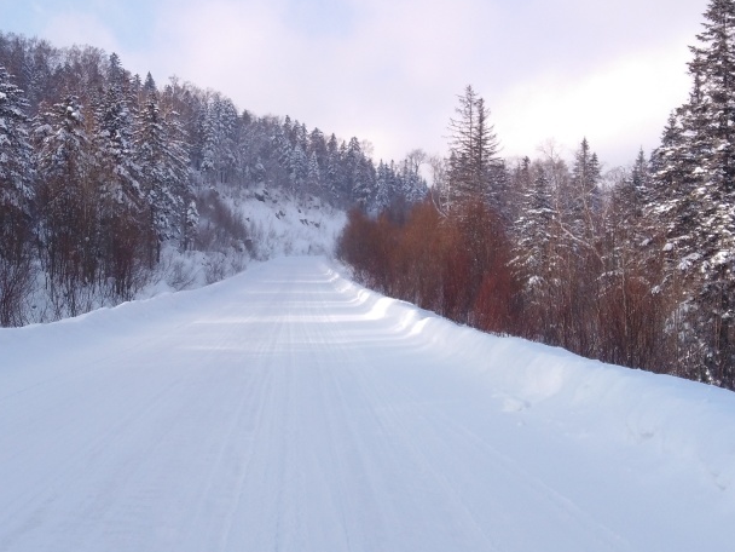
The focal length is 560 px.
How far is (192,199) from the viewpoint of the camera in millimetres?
55992

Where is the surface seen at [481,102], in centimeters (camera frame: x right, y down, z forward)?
(705, -1118, 3771)

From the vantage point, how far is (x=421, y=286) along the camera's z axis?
2695cm

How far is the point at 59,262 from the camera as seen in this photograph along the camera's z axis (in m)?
19.8

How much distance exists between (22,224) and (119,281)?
5549mm

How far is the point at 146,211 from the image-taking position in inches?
1319

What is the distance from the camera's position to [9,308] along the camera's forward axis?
1485 centimetres

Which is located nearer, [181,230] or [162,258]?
[162,258]

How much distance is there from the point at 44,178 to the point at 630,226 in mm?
24470

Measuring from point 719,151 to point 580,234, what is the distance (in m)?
6.51

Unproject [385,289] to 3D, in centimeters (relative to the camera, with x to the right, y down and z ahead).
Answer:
(91, 90, 3689)

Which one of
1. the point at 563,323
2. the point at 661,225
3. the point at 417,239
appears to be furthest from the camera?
the point at 417,239

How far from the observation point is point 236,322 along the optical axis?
16.6 m

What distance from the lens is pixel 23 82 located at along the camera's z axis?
210ft

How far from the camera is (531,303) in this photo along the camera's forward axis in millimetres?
19556

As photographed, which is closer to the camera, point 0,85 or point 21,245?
point 21,245

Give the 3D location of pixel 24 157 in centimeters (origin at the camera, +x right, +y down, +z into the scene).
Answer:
(-1799, -622, 2686)

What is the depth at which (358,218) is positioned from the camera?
56.6 metres

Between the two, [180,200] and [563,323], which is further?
[180,200]

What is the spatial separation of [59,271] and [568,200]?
25.7 metres

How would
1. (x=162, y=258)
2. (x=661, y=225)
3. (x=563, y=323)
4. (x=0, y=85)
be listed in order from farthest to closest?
(x=162, y=258) > (x=0, y=85) > (x=661, y=225) > (x=563, y=323)

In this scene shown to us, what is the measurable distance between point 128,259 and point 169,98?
30.4 m

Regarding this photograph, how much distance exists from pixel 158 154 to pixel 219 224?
3005 cm
